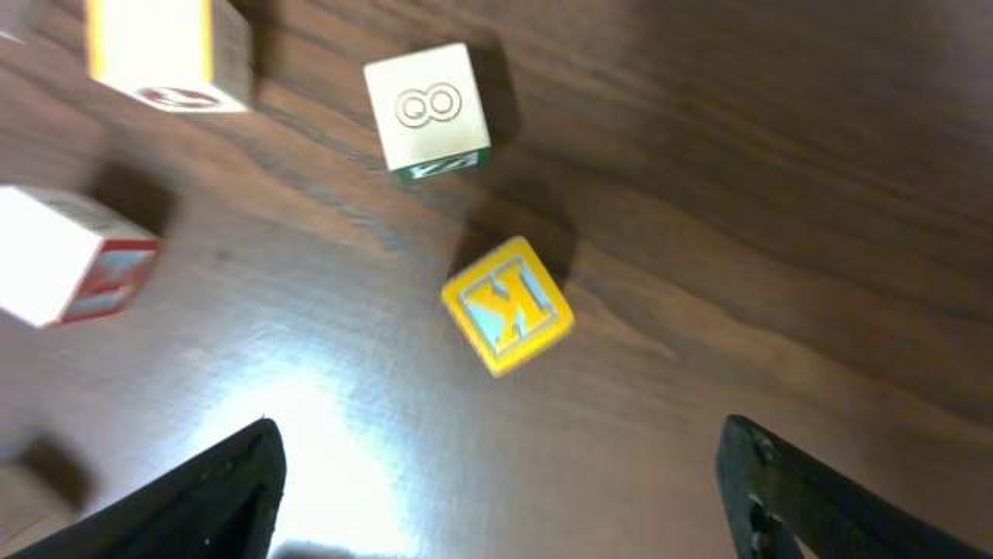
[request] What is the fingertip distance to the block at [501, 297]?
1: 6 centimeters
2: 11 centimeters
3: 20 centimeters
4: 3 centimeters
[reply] 1
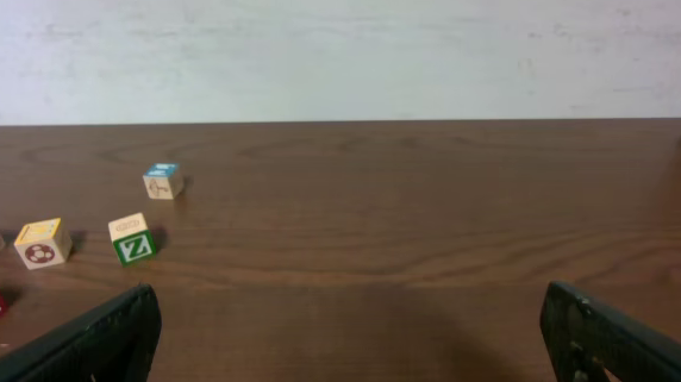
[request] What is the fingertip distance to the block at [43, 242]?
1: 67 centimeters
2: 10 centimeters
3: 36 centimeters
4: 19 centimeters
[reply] 3
